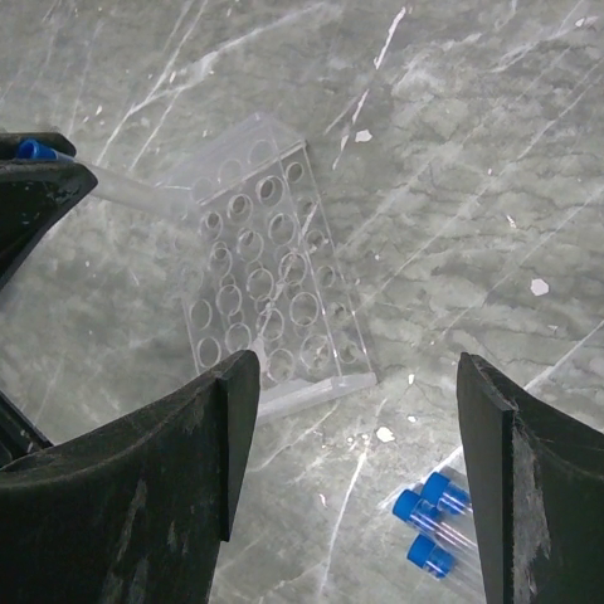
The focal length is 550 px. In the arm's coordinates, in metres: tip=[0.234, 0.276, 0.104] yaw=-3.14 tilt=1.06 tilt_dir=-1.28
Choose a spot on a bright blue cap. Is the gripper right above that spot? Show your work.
Bright blue cap: at (425, 554)
Spot straight below the gripper: (466, 367)
Error right in the picture ≈ -0.016 m
Error up in the picture ≈ -0.077 m
Picture right, in the arm's axes = (cos(yaw), sin(yaw)) = (cos(-3.14), sin(-3.14)) = (-1.000, -0.002)
Picture up, in the arm's axes = (-sin(yaw), cos(yaw)) = (0.002, -1.000)
Move = error right × picture right + error up × picture up = -0.016 × (-1.000, -0.002) + (-0.077) × (0.002, -1.000) = (0.016, 0.077) m
New position = tip + move = (0.234, 0.276) + (0.016, 0.077) = (0.250, 0.353) m
Length of the move = √(0.016² + 0.077²) = 0.079 m
Lined up (within 0.02 m)? 0.079 ≥ 0.02, so no
